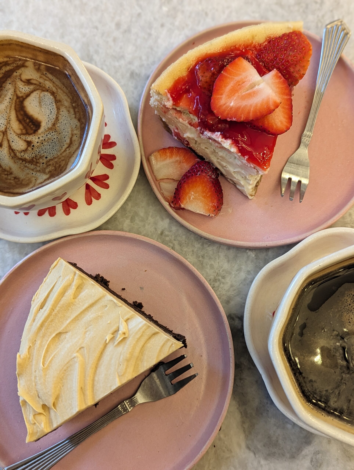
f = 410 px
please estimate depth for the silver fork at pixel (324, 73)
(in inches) 12.8 inches
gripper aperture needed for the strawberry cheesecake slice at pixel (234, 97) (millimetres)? 114 millimetres
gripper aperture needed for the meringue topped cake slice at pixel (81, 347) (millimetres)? 87 millimetres
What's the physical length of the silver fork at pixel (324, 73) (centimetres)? 15.0 centimetres
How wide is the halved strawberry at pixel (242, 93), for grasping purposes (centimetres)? 4.1 centimetres
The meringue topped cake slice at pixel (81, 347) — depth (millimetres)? 285 millimetres
